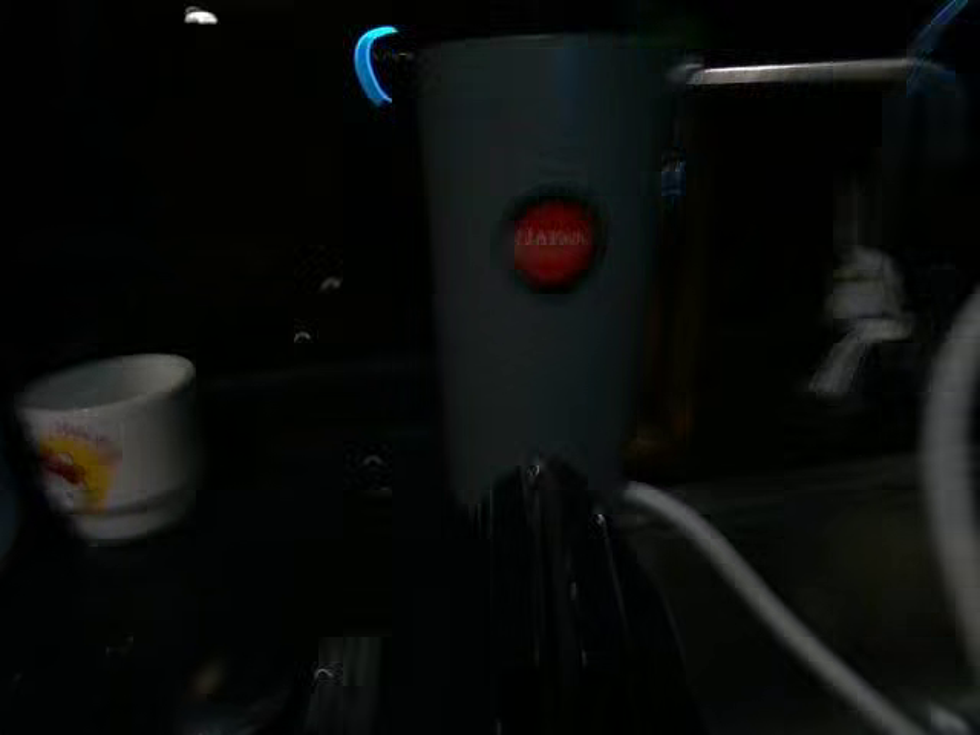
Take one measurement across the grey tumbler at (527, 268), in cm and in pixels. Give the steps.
Actual span ≈ 10.8 cm
Edges: (435, 273), (650, 262)
Span in the image = √((650 − 435)² + (273 − 262)²) = 215 px
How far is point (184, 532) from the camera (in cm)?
34.4
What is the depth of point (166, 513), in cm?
34.2
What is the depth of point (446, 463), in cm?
41.0
